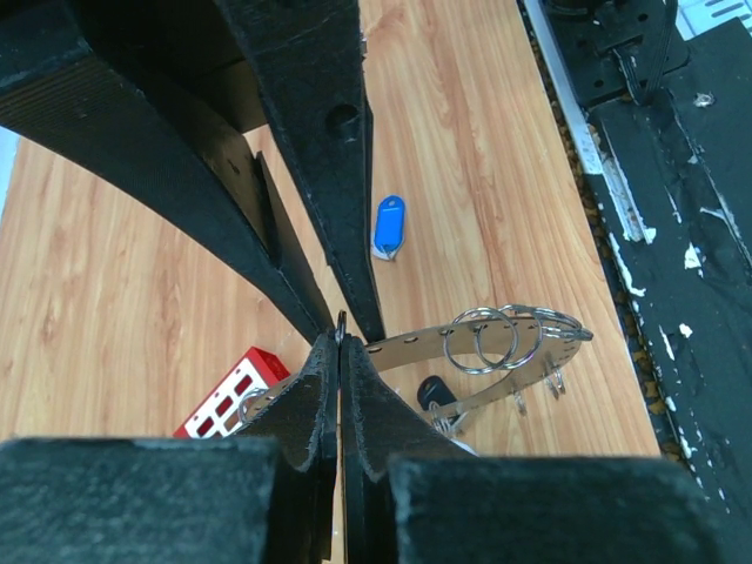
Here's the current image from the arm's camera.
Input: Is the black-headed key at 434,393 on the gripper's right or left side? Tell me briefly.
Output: To line up with the black-headed key at 434,393, the gripper must shift right.
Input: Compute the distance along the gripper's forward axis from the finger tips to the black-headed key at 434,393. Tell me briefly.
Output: The gripper's remaining advance to be level with the black-headed key at 434,393 is 0.08m.
